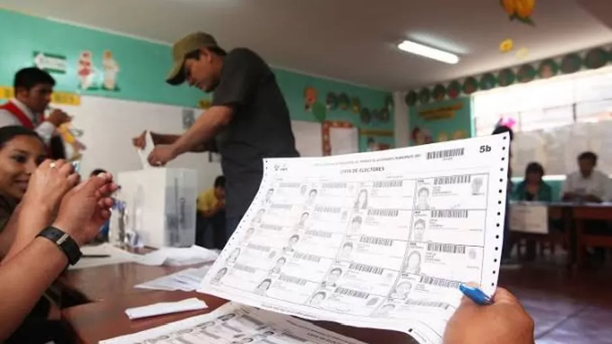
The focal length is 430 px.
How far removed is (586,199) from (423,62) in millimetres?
2315

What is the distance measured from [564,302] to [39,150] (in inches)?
111

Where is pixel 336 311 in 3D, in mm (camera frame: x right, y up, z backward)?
(32, -147, -455)

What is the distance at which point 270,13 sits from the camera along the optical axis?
3604mm

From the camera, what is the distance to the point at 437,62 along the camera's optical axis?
203 inches

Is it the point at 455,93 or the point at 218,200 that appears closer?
the point at 218,200

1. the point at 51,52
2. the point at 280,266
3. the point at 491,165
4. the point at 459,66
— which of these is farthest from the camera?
the point at 459,66

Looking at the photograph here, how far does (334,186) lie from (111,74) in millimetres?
3847

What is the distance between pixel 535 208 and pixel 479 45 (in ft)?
6.05

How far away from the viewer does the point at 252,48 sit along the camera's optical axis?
14.9ft

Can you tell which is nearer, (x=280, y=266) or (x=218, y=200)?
(x=280, y=266)

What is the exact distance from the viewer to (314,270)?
528mm

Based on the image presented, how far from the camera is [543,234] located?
158 inches

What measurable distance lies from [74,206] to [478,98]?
6.21 m

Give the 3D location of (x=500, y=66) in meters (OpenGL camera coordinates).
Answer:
(2.48, 1.35, -5.46)

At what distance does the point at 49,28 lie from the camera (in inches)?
140

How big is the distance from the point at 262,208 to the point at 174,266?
57cm

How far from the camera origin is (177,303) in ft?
2.28

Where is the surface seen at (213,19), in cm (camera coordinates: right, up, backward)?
(-81, 133, -374)

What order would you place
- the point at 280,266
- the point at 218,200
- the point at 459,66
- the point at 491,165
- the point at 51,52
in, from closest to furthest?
the point at 491,165
the point at 280,266
the point at 51,52
the point at 218,200
the point at 459,66

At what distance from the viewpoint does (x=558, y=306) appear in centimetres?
250

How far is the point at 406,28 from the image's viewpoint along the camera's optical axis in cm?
404
